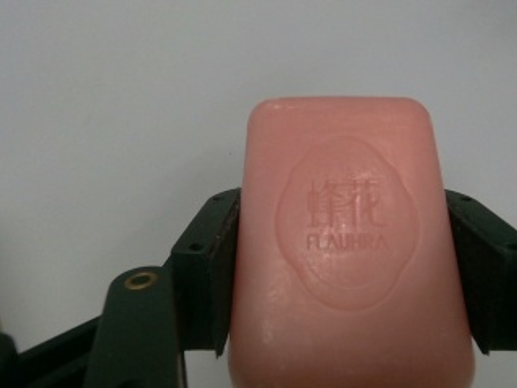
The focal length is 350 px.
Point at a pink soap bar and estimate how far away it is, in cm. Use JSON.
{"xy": [349, 317], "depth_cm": 6.6}
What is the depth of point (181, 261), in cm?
6.4
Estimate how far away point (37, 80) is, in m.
0.199
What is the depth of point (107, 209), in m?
0.162
